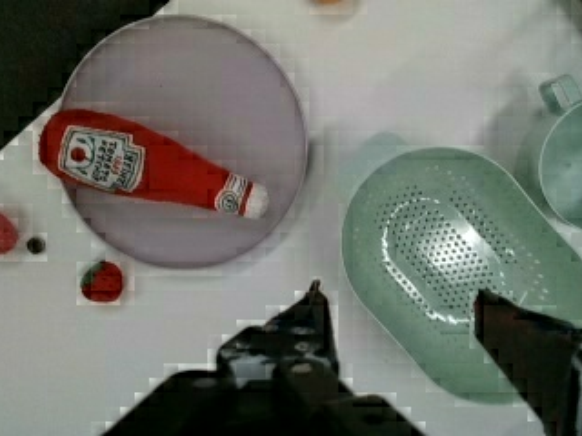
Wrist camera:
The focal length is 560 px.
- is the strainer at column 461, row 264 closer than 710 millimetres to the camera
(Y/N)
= Y.
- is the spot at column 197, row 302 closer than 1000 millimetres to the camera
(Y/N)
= Y.
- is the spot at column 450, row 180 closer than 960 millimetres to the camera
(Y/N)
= Y.
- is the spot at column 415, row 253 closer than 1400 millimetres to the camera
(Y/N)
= Y.
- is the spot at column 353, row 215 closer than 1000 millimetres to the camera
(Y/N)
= Y.
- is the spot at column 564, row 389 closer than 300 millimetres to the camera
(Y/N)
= Y.
